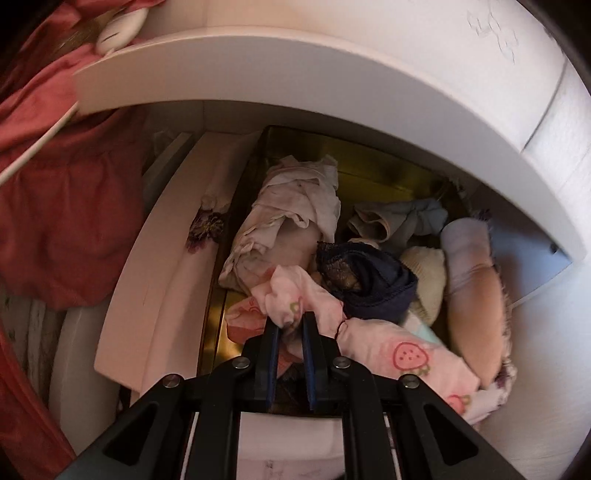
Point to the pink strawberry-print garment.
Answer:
[373,343]

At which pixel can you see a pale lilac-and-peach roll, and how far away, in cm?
(473, 281), 16.3 cm

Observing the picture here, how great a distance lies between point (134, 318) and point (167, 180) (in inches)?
7.47

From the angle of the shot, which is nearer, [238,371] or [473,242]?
[238,371]

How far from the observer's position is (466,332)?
0.151 m

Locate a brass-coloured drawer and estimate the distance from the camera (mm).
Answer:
(369,174), 289 mm

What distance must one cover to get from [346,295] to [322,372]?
7.4 cm

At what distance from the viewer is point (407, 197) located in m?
0.300

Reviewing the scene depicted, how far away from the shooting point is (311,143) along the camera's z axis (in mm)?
257

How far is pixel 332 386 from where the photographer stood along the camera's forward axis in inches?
2.64

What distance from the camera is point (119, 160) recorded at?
157 millimetres

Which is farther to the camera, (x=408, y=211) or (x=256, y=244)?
(x=408, y=211)

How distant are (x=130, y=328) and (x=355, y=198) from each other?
0.290 meters

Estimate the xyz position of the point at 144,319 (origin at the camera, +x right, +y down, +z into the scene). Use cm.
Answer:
(-12.9, 5.7, 16.4)

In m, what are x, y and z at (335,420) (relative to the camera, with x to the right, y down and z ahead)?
(0.036, 0.135, 0.145)

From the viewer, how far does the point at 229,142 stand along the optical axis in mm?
293

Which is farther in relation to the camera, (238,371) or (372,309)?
(372,309)

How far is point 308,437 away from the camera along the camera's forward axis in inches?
5.38

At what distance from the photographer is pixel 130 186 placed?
0.609ft

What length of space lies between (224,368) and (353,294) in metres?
0.093
